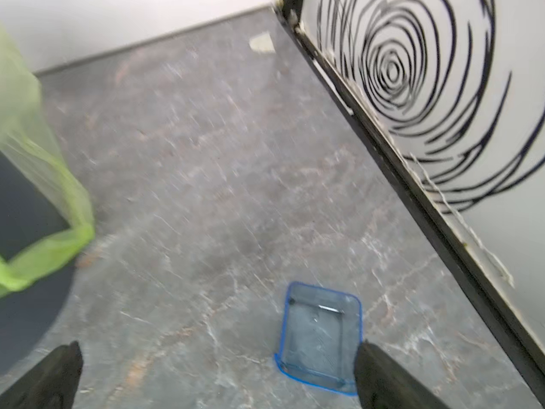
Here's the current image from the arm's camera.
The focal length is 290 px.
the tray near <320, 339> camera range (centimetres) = 22.8
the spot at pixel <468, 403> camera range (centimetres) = 22.0
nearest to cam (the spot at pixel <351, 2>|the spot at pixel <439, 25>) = spot at pixel <439, 25>
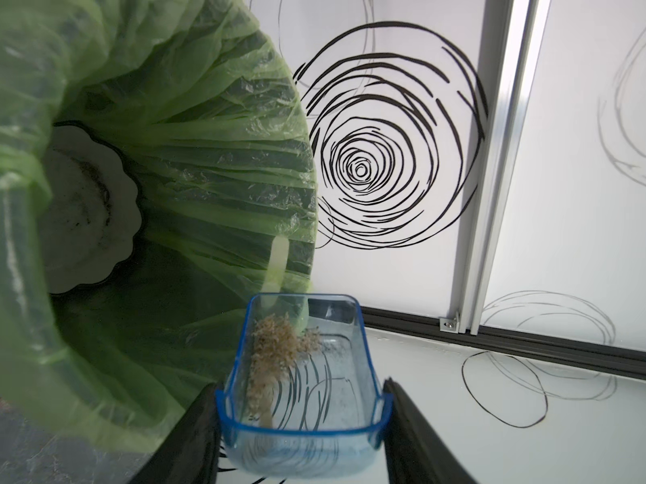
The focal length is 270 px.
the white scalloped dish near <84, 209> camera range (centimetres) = 25.6
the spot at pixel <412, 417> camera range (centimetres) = 7.3
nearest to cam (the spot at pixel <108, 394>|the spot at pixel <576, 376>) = spot at pixel <108, 394>
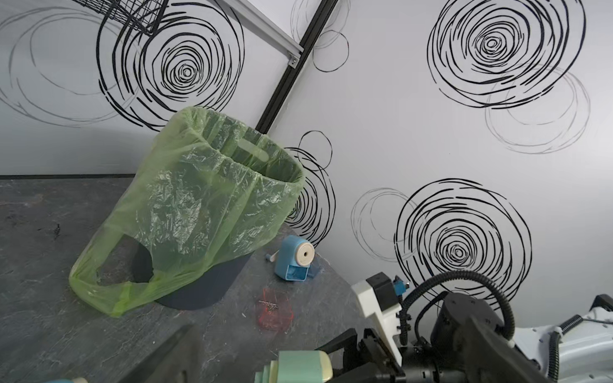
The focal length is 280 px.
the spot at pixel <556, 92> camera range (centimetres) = 57.1
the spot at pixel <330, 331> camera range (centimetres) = 58.1
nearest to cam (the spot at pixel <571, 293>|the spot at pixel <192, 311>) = spot at pixel <192, 311>
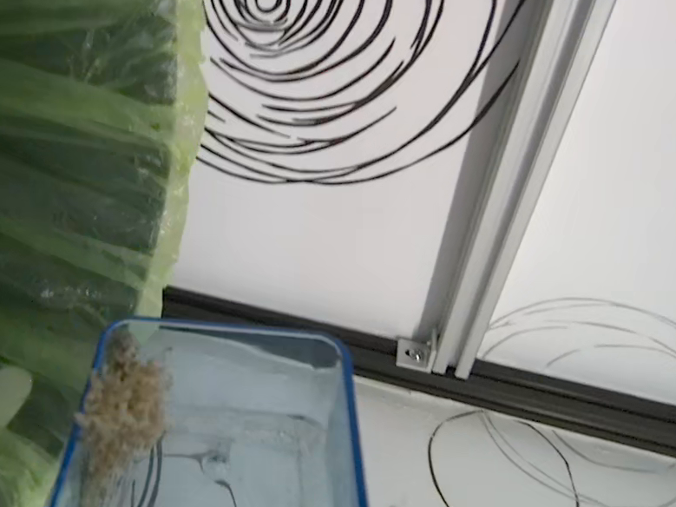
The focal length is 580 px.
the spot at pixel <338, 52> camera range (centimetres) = 40.6
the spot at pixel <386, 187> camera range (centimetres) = 47.3
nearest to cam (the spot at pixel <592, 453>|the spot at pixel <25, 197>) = spot at pixel <25, 197>
